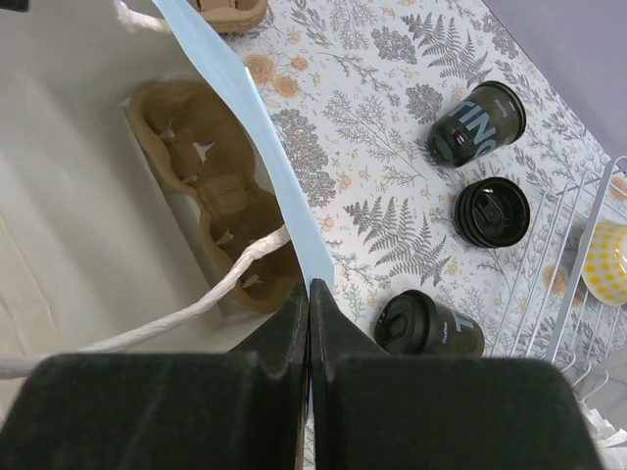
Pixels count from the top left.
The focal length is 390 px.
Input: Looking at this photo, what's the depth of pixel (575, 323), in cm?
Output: 54.1 centimetres
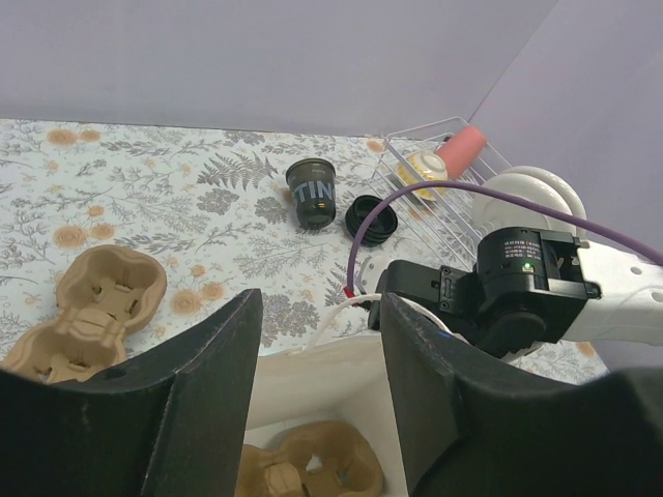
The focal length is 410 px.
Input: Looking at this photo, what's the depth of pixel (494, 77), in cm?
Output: 96.3 centimetres
